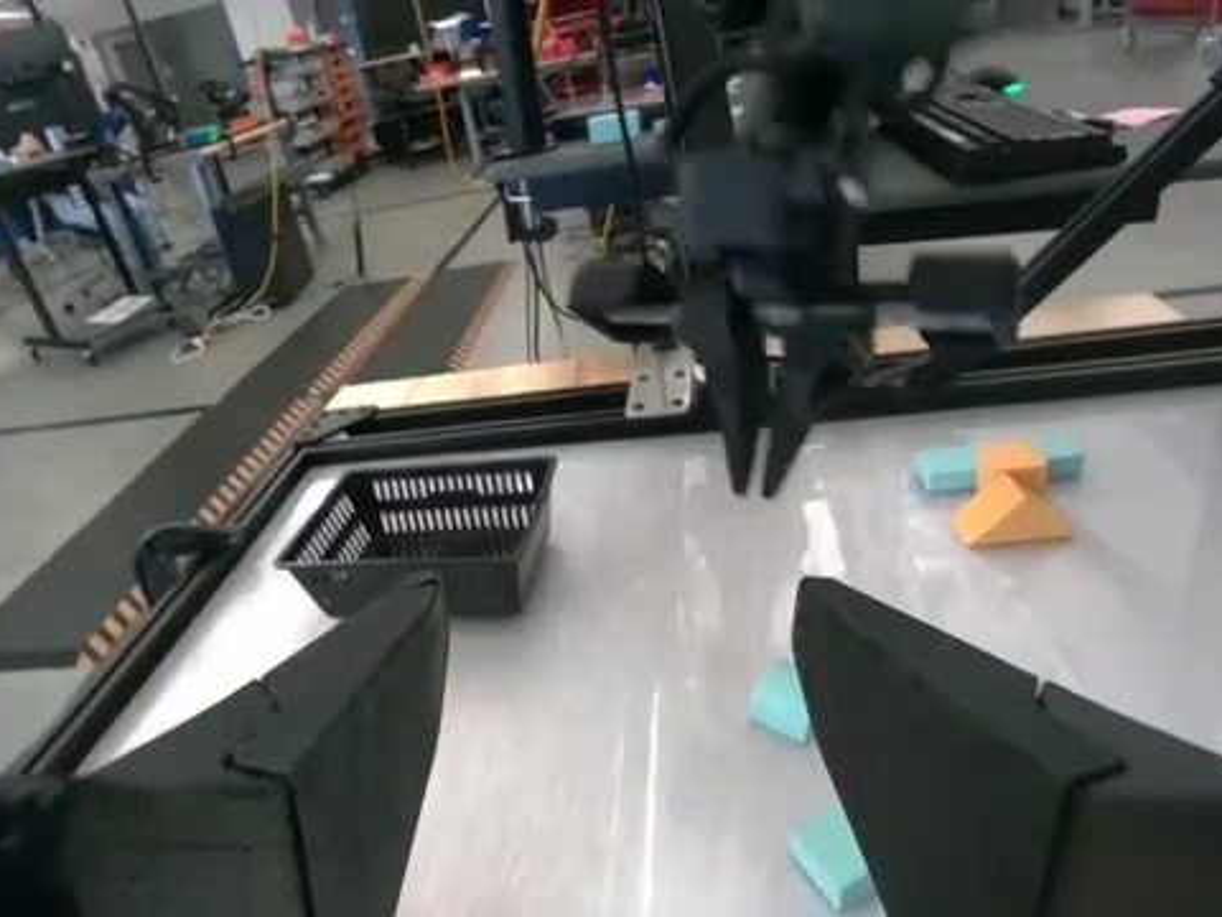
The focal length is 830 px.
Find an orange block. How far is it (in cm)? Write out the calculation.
Position in the image: (1009, 518)
Endpoints: (1008, 474), (1014, 542)
Span in pixels = √((1014 − 1008)² + (542 − 474)²) = 68 px
Actual span ≈ 3.9 cm
Depth = focal length × actual span / span in pixels = 830 × 3.9 / 68 = 47.6 cm
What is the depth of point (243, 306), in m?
4.12
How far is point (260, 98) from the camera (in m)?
4.29
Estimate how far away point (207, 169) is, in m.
3.96
